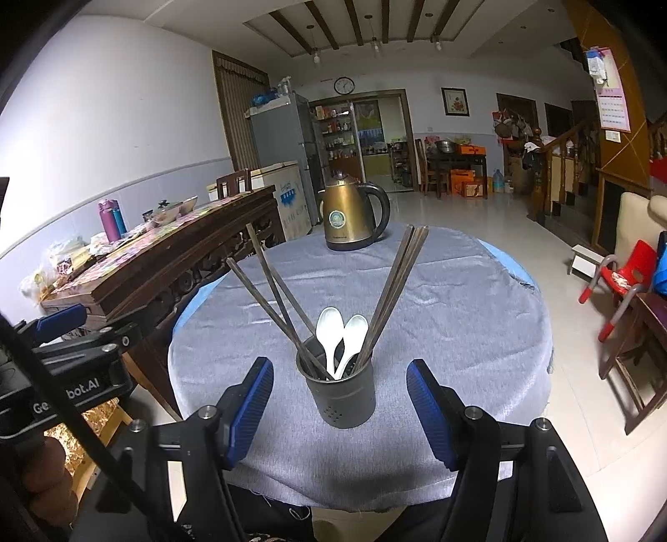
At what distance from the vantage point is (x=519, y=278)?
46.8 centimetres

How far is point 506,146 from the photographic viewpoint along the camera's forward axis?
3.481 metres

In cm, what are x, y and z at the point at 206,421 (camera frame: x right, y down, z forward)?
(-4.7, 4.6, 7.5)

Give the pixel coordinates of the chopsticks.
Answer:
[277, 299]

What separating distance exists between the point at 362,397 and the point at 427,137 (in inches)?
191.27

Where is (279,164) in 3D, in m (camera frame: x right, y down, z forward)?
(-0.543, -1.190, 2.101)

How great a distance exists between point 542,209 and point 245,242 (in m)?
3.304

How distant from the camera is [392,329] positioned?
423 millimetres

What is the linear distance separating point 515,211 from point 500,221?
2.068 ft

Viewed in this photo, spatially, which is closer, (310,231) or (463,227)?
(463,227)

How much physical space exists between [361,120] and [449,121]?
1658mm

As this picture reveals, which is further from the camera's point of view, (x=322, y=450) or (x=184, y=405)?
(x=184, y=405)

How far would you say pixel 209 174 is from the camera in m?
1.991

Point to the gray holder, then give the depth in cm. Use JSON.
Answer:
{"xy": [340, 394], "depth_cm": 24.0}

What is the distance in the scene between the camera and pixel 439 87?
10.585 feet

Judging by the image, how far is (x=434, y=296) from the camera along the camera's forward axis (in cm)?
48.0

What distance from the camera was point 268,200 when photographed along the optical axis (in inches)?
43.02

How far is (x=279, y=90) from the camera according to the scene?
236.7cm

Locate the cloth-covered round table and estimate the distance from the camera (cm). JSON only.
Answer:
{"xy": [479, 317], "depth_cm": 40.4}

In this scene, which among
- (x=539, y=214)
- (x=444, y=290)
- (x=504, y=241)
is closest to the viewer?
(x=444, y=290)

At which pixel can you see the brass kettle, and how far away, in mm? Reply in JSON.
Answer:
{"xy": [352, 216], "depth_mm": 705}
